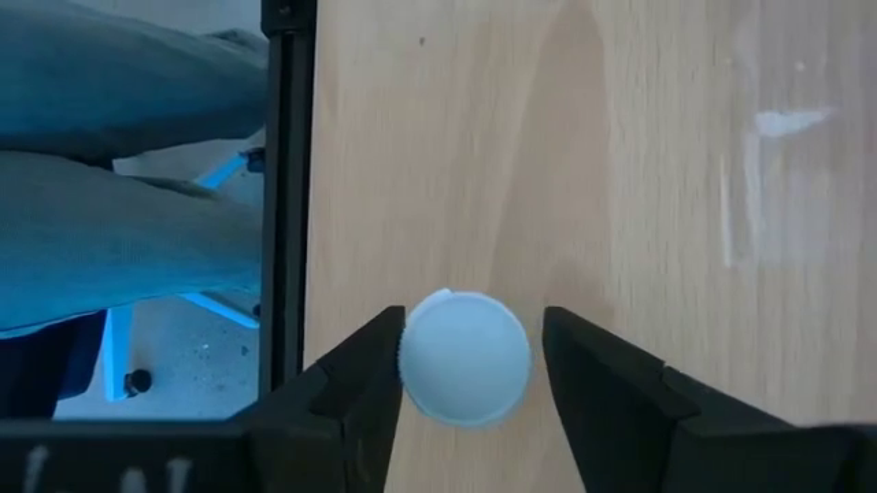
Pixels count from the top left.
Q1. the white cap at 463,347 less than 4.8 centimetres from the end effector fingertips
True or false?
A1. true

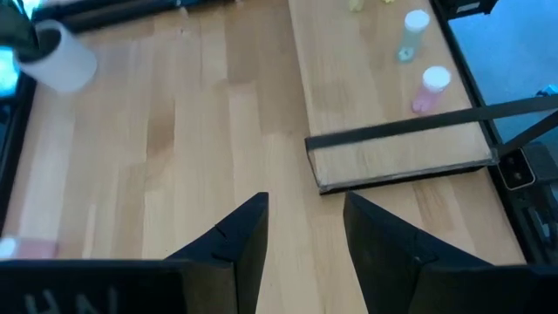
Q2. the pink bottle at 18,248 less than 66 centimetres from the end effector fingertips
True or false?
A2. true

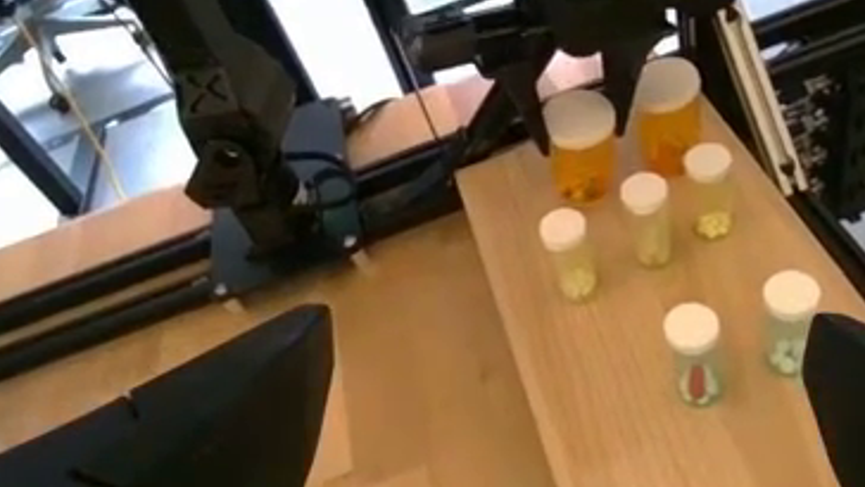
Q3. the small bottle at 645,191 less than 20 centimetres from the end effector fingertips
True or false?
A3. false

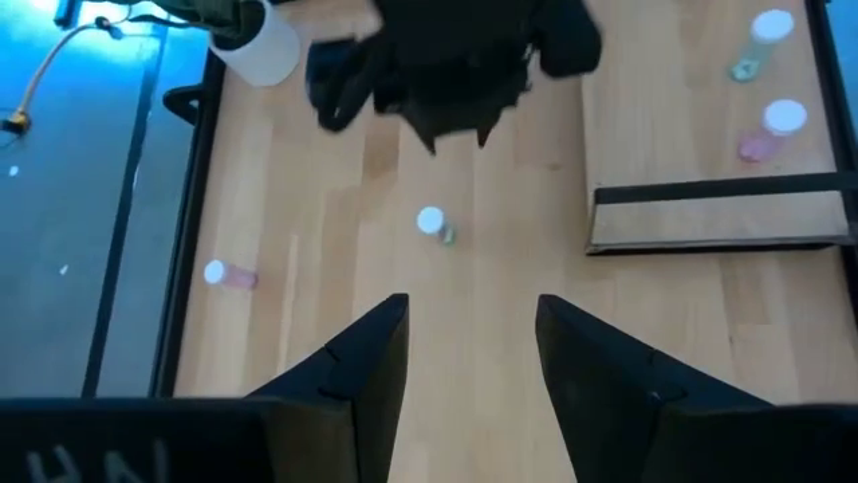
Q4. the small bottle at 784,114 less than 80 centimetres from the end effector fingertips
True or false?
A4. true

